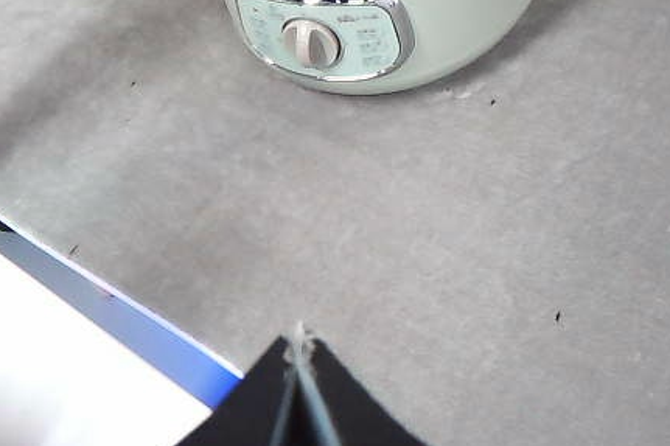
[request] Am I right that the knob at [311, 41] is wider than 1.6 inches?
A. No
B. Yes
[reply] A. No
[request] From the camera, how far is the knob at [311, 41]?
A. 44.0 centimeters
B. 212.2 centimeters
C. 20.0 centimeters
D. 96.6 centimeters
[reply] A. 44.0 centimeters
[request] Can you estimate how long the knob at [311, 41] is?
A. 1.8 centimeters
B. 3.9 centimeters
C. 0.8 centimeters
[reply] B. 3.9 centimeters
